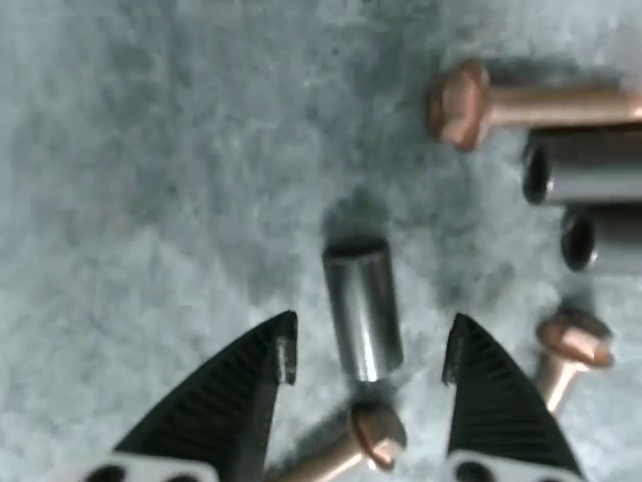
> Estimate how far from the lens the surface at column 312, row 312 is. A rough figure will do. Answer in a sentence.
In this image, the depth of the surface at column 312, row 312 is roughly 13 cm.
> Estimate how far from the lens the surface at column 322, row 144 is. A rough figure will do. Answer in a sentence.
In this image, the depth of the surface at column 322, row 144 is roughly 12 cm.
> Estimate how far from the lens the surface at column 331, row 52 is. A rough figure will do. Answer in a sentence.
In this image, the depth of the surface at column 331, row 52 is roughly 11 cm.
> Estimate how far from the lens the surface at column 218, row 192 is. A rough figure will do. Answer in a sentence.
In this image, the depth of the surface at column 218, row 192 is roughly 12 cm.
> Estimate how far from the lens the surface at column 227, row 194 is. A rough figure will do. Answer in a sentence.
In this image, the depth of the surface at column 227, row 194 is roughly 12 cm.
> Estimate how far from the lens the surface at column 165, row 259 is. A rough figure will do. Answer in a sentence.
In this image, the depth of the surface at column 165, row 259 is roughly 13 cm.
> does the surface at column 76, row 362 exceed 30 cm in distance from the camera
no
> Judging from the image, how far is the surface at column 312, row 312 from the surface at column 165, row 259? A rough figure will do. Answer in a sentence.
The real-world distance between the surface at column 312, row 312 and the surface at column 165, row 259 is approximately 4 cm.
